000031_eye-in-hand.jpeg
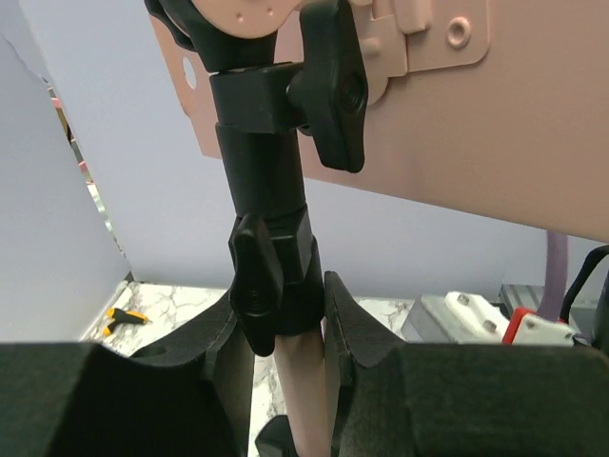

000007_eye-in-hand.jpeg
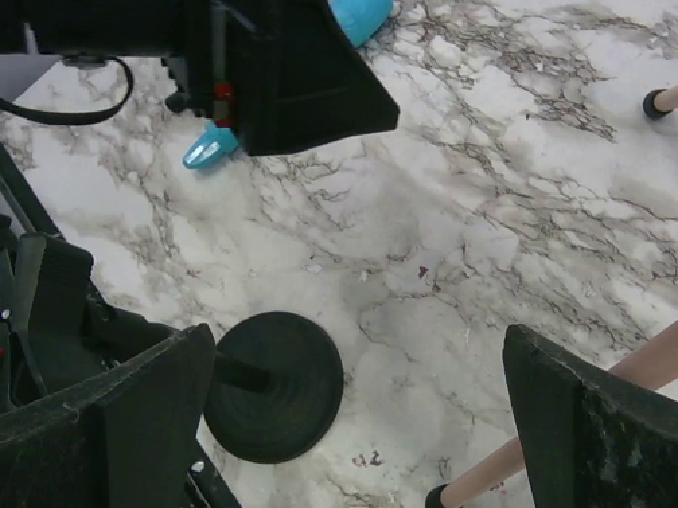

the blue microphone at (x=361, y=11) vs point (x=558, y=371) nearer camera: point (x=558, y=371)
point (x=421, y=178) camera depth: 42 cm
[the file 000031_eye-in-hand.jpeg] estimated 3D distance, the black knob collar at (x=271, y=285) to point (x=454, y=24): 8 cm
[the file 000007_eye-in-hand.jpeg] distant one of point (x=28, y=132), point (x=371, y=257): point (x=28, y=132)
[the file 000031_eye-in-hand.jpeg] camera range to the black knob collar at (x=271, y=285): 9 cm
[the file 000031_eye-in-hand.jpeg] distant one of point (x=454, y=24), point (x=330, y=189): point (x=330, y=189)
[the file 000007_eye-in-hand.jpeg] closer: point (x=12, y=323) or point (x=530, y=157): point (x=12, y=323)
